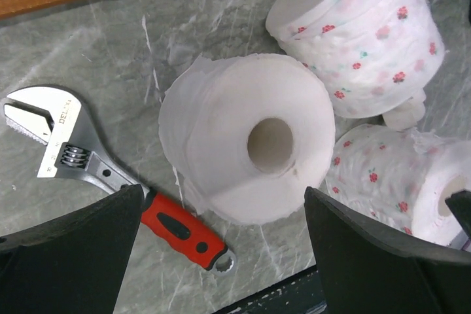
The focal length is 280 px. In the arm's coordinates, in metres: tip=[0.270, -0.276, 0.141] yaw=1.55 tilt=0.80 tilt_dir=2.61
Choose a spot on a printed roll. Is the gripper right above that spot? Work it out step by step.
Printed roll: at (366, 42)
Going straight down, the gripper lands at: (205, 180)
Error right in the picture ~ 0.127 m
Error up in the picture ~ 0.091 m
Picture right, in the arm's axes = (cos(yaw), sin(yaw)) = (cos(1.55), sin(1.55)) = (0.021, 1.000)
Picture up, in the arm's axes = (-sin(yaw), cos(yaw)) = (-1.000, 0.021)
Move = error right * picture right + error up * picture up = 0.127 * (0.021, 1.000) + 0.091 * (-1.000, 0.021) = (-0.088, 0.129) m
Goal = tip + move = (0.270, -0.276) + (-0.088, 0.129) = (0.182, -0.147) m
Length of the move = sqrt((-0.088)**2 + 0.129**2) = 0.156 m
Lined up (within 0.02 m)? 0.156 >= 0.02, so no
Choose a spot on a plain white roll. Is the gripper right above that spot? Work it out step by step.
Plain white roll: at (247, 121)
Going straight down, the gripper lands at: (205, 180)
Error right in the picture ~ 0.027 m
Error up in the picture ~ 0.035 m
Picture right, in the arm's axes = (cos(yaw), sin(yaw)) = (cos(1.55), sin(1.55)) = (0.021, 1.000)
Picture up, in the arm's axes = (-sin(yaw), cos(yaw)) = (-1.000, 0.021)
Move = error right * picture right + error up * picture up = 0.027 * (0.021, 1.000) + 0.035 * (-1.000, 0.021) = (-0.034, 0.028) m
Goal = tip + move = (0.270, -0.276) + (-0.034, 0.028) = (0.236, -0.248) m
Length of the move = sqrt((-0.034)**2 + 0.028**2) = 0.044 m
Lined up (within 0.02 m)? 0.044 >= 0.02, so no
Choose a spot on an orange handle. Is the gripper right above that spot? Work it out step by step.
Orange handle: at (193, 240)
Going straight down, the gripper lands at: (205, 180)
Error right in the picture ~ 0.022 m (measured in the arm's xy plane; from this camera angle, the point appears left of the landing spot)
Error up in the picture ~ -0.089 m
Picture right, in the arm's axes = (cos(yaw), sin(yaw)) = (cos(1.55), sin(1.55)) = (0.021, 1.000)
Picture up, in the arm's axes = (-sin(yaw), cos(yaw)) = (-1.000, 0.021)
Move = error right * picture right + error up * picture up = 0.022 * (0.021, 1.000) + (-0.089) * (-1.000, 0.021) = (0.089, 0.020) m
Goal = tip + move = (0.270, -0.276) + (0.089, 0.020) = (0.359, -0.256) m
Length of the move = sqrt(0.089**2 + 0.020**2) = 0.091 m
Lined up (within 0.02 m)? 0.091 >= 0.02, so no
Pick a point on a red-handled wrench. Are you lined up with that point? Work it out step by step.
Red-handled wrench: at (46, 114)
Going straight down, the gripper lands at: (205, 180)
Error right in the picture ~ -0.088 m
Error up in the picture ~ 0.036 m
Picture right, in the arm's axes = (cos(yaw), sin(yaw)) = (cos(1.55), sin(1.55)) = (0.021, 1.000)
Picture up, in the arm's axes = (-sin(yaw), cos(yaw)) = (-1.000, 0.021)
Move = error right * picture right + error up * picture up = -0.088 * (0.021, 1.000) + 0.036 * (-1.000, 0.021) = (-0.038, -0.087) m
Goal = tip + move = (0.270, -0.276) + (-0.038, -0.087) = (0.232, -0.363) m
Length of the move = sqrt((-0.038)**2 + (-0.087)**2) = 0.095 m
Lined up (within 0.02 m)? 0.095 >= 0.02, so no
